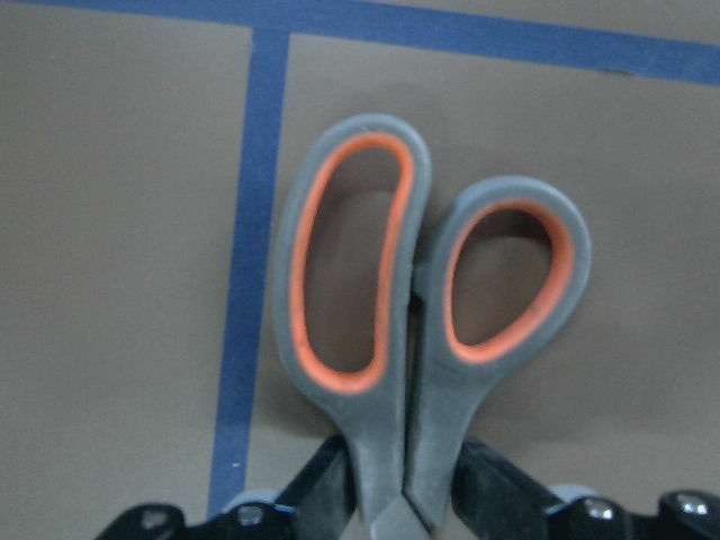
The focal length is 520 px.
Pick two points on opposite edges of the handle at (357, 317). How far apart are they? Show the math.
Physical span ≈ 3.6 cm
Edges: (274, 309), (405, 322)
Span in pixels = √((405 − 274)² + (322 − 309)²) = 132 px
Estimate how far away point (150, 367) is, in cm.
14.8
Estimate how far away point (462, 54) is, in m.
0.14
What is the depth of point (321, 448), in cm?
14.4
